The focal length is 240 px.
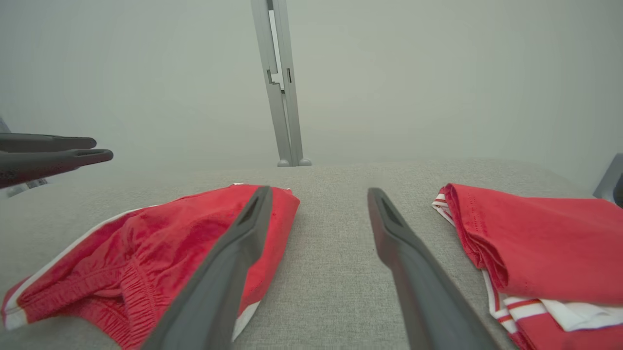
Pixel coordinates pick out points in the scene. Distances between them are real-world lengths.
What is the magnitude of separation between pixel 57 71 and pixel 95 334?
2.841 ft

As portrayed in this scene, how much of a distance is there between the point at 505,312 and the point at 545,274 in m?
0.044

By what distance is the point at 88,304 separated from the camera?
204 mm

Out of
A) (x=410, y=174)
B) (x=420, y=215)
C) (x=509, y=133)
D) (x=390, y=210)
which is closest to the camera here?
(x=390, y=210)

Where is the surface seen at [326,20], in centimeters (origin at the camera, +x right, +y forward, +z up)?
(3.7, 56.2, 36.3)

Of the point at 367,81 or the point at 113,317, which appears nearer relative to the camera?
the point at 113,317

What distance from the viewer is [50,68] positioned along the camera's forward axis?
66.8cm

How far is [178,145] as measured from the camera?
760 mm

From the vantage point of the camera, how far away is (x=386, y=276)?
0.219 metres

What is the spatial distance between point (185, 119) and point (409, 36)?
2.130 feet

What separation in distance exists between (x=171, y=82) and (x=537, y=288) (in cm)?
82.1

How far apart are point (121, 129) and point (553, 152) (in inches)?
51.30

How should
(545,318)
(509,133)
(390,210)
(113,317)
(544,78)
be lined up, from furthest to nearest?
(509,133) → (544,78) → (113,317) → (545,318) → (390,210)

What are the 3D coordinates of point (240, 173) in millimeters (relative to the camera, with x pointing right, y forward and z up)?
(-127, 431, -1)

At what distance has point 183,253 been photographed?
0.628ft

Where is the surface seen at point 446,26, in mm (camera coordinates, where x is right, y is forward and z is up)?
(312, 543, 341)

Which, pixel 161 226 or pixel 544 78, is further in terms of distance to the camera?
pixel 544 78

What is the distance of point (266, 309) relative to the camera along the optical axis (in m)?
0.202

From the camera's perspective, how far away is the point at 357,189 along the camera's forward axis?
1.142 feet

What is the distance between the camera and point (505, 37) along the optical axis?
21.26 inches

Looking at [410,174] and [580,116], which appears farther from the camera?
[580,116]

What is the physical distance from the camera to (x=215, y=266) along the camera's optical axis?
0.223ft

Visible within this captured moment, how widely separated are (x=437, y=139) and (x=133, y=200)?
721 millimetres
